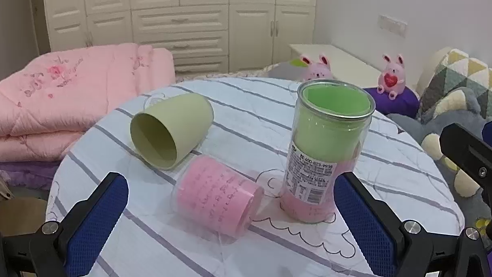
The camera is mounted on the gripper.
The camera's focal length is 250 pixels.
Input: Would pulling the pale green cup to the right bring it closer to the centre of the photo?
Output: yes
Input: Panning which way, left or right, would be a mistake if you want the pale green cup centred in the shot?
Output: right
